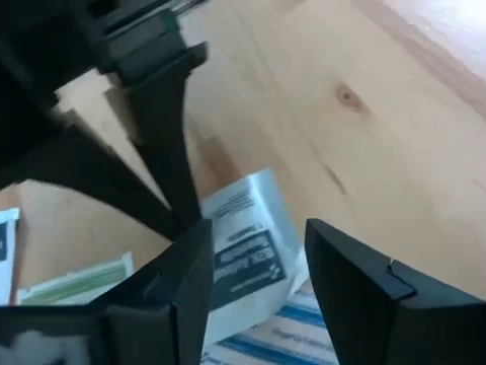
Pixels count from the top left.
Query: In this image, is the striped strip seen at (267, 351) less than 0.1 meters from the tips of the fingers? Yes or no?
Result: Yes
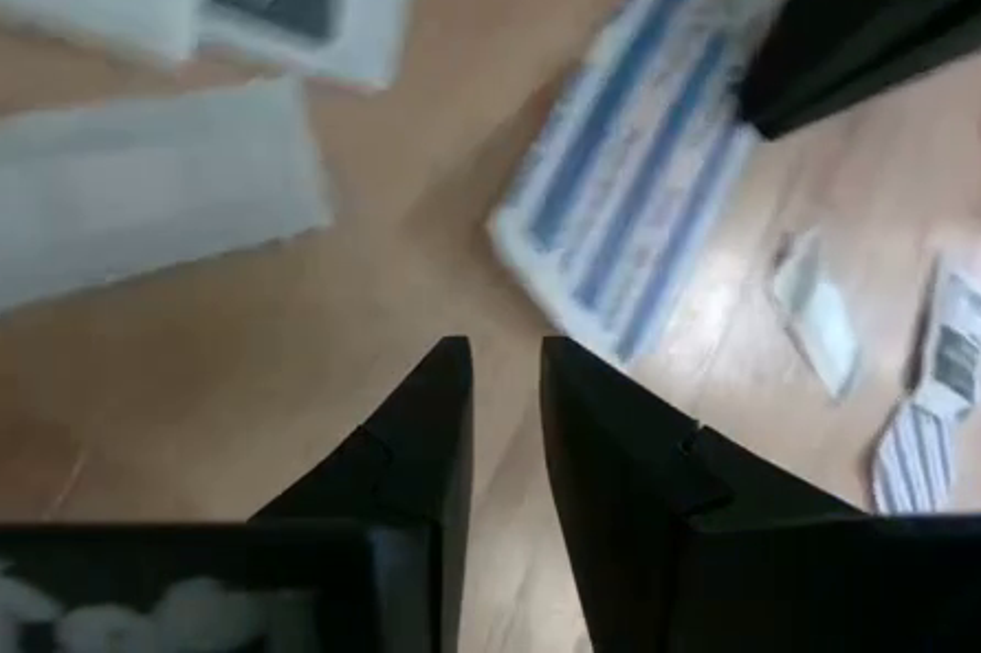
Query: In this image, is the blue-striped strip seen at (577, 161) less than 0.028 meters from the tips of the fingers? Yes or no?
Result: No
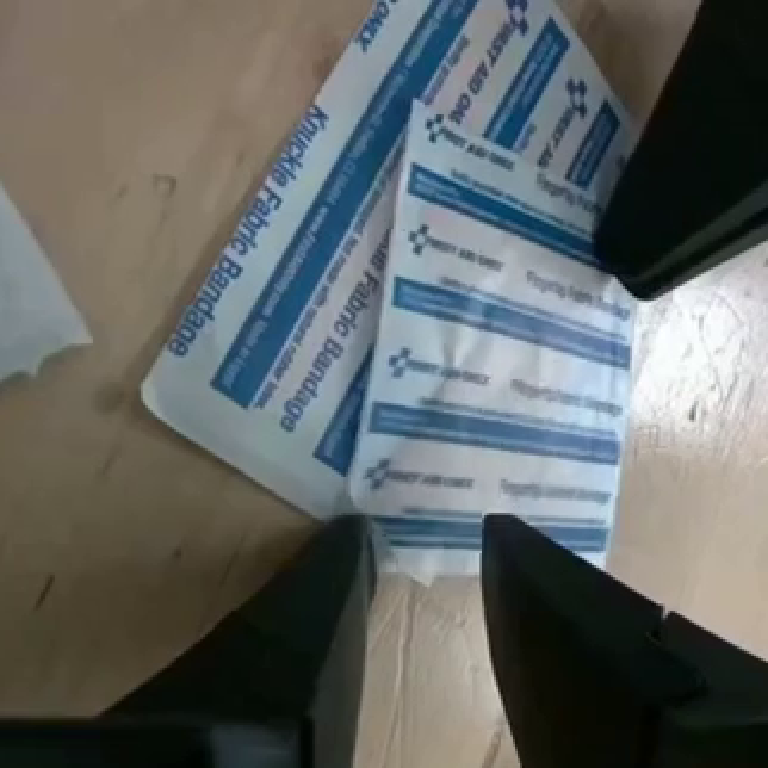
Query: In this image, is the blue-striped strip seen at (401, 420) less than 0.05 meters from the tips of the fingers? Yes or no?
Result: Yes
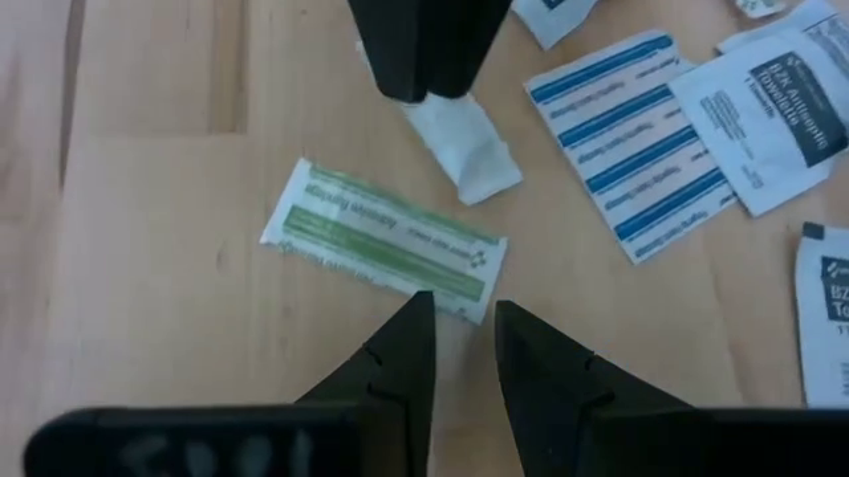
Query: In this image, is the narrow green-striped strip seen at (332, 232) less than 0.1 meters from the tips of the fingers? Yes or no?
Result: Yes
